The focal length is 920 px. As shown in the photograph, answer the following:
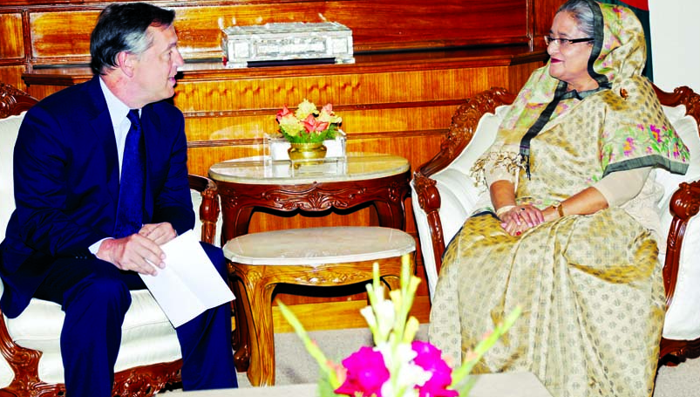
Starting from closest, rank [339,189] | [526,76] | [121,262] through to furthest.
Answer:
1. [121,262]
2. [339,189]
3. [526,76]

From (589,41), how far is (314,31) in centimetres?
132

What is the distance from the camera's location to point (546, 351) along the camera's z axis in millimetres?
2930

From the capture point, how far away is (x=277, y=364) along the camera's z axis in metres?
3.82

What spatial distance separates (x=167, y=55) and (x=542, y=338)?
1.51 meters

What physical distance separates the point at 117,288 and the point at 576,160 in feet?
5.41

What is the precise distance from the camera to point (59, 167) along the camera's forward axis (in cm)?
288

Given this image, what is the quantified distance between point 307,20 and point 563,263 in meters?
2.03

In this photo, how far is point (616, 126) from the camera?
3.21 metres

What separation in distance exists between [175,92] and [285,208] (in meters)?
0.85

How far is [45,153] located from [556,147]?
175 cm

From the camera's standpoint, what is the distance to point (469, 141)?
3.79 meters

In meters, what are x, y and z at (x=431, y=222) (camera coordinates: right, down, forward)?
(0.30, 0.09, 3.40)

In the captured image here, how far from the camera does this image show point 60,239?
283cm

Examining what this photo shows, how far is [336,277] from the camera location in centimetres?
323

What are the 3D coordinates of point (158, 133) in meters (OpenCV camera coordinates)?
(-0.66, -0.22, 3.14)

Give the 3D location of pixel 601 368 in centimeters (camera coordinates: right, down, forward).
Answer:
(79, 53, 288)

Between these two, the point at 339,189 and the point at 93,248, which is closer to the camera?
the point at 93,248

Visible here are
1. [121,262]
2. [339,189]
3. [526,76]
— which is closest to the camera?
[121,262]

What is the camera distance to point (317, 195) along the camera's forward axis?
3.51 metres

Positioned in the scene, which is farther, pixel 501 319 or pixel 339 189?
pixel 339 189

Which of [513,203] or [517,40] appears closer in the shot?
[513,203]

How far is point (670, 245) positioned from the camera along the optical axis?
3.16 m
